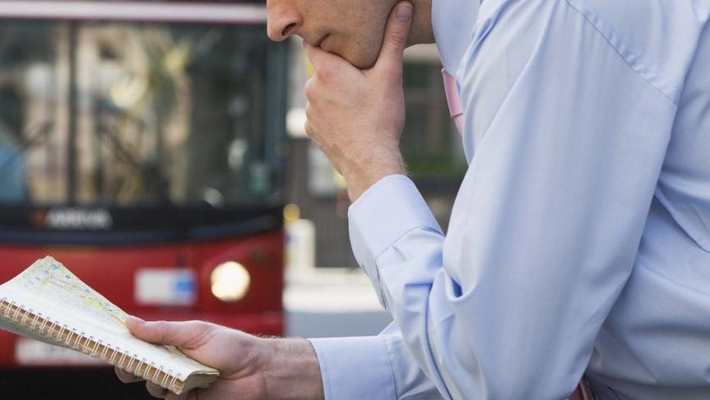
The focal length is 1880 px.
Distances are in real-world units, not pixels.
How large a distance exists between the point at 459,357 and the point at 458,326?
0.04 meters

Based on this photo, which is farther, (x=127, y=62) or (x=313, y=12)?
(x=127, y=62)

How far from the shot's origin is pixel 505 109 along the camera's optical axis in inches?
67.6

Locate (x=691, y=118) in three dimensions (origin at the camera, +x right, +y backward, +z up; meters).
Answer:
(0.32, -1.79, 0.08)

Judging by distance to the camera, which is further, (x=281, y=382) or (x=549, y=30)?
(x=281, y=382)

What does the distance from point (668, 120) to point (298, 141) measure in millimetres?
32772

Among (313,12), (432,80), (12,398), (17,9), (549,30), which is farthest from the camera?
(432,80)

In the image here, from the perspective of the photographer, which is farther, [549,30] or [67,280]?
[67,280]

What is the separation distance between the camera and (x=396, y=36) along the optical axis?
2.02 meters

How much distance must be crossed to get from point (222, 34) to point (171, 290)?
4.56 feet

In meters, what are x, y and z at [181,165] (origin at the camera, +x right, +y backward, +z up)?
(-0.94, -10.10, 0.19)

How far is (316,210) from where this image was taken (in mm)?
34262

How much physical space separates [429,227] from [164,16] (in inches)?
320

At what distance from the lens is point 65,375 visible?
540 inches

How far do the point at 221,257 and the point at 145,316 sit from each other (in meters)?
0.56

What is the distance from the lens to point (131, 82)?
10.0m

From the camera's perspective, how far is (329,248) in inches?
1354

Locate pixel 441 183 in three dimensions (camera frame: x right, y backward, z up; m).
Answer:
(1.48, -32.29, 0.28)

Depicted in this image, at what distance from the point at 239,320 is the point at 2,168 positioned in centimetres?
151

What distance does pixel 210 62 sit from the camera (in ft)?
32.9

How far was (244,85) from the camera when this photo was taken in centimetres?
1009

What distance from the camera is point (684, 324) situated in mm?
1758

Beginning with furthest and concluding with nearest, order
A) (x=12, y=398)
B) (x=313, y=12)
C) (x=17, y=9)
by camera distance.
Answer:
(x=12, y=398), (x=17, y=9), (x=313, y=12)
